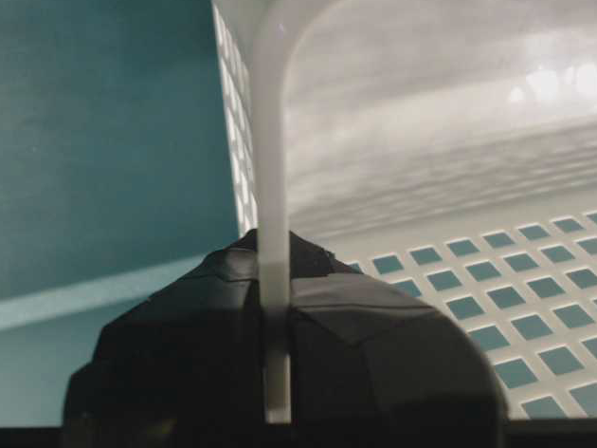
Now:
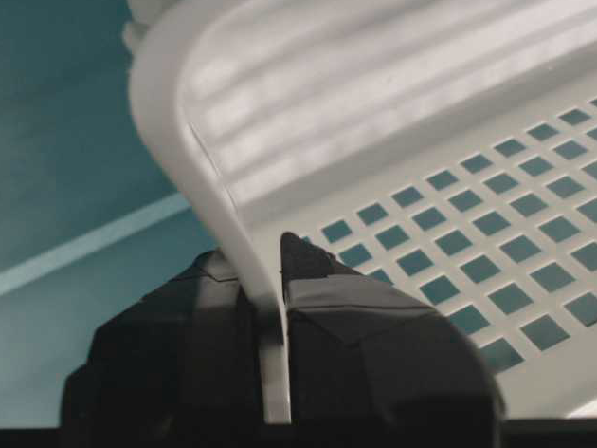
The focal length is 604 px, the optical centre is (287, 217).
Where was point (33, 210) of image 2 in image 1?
[28, 213]
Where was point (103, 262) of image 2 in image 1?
[112, 306]
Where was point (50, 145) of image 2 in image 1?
[81, 122]
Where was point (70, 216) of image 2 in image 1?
[82, 234]
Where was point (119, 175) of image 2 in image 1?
[173, 189]
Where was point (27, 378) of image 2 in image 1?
out of view
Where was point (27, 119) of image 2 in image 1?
[57, 72]
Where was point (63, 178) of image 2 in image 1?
[88, 176]
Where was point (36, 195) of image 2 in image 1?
[38, 191]
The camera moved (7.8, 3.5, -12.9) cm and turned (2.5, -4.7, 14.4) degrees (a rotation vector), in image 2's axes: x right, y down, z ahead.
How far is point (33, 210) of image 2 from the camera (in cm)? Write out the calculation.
In image 1: (28, 213)
Lens distortion: small
With the camera's turn undone = (28, 213) rotated by (-2.5, 4.7, -14.4) degrees = (94, 296)
Shift in y = 296 - 210 = 86 px
Pixels from centre = 296 - 217 = 79 px
Depth = (focal length * move down - pixels from centre * move ahead) / shift = (604 * 3.5 - 79 * (-12.9)) / 86 = (2114 - (-1019.1)) / 86 = 3133.1 / 86 = 36.4 cm
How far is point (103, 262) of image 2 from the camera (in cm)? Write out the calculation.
In image 1: (112, 306)
Lens distortion: small
With the camera's turn undone = (112, 306) rotated by (-2.5, 4.7, -14.4) degrees = (193, 365)
Shift in y = 365 - 262 = 103 px
Pixels from centre = 365 - 217 = 148 px
Depth = (focal length * move down - pixels from centre * move ahead) / shift = (604 * 3.5 - 148 * (-12.9)) / 103 = (2114 - (-1909.2)) / 103 = 4023.2 / 103 = 39.1 cm
